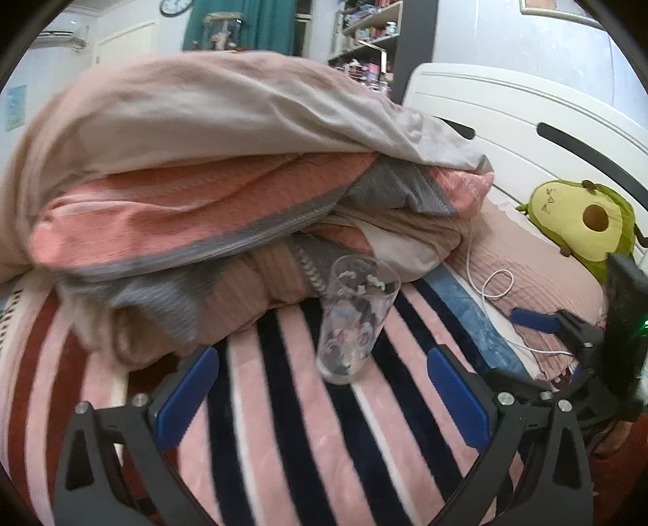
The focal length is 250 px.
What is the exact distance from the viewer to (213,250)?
22.9 centimetres

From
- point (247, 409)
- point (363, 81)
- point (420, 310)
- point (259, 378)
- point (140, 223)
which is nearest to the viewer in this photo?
point (140, 223)

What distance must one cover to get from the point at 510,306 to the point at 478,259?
117mm

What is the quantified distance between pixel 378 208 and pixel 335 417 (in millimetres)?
267

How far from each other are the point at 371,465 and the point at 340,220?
308 millimetres

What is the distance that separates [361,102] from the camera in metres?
0.248

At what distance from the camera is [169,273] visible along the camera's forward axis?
201 millimetres

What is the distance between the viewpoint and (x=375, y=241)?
13.30 inches

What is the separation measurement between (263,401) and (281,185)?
24.4 cm

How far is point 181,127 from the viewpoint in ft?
0.556

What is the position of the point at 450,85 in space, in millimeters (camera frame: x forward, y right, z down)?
(827, 620, -911)

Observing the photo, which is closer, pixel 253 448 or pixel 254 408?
pixel 253 448

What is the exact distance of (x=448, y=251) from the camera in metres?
0.423

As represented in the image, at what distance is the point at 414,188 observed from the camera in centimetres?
32.4

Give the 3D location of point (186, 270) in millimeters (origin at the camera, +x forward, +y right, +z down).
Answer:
(218, -133, -3)

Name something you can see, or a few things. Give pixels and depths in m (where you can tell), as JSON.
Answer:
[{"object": "headboard", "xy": [506, 109], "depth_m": 0.598}, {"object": "white cable", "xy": [491, 285]}, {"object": "avocado plush", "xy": [582, 221]}, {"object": "cup", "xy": [356, 320]}]

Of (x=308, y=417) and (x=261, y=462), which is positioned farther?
(x=308, y=417)

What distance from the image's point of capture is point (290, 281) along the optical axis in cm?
32.0
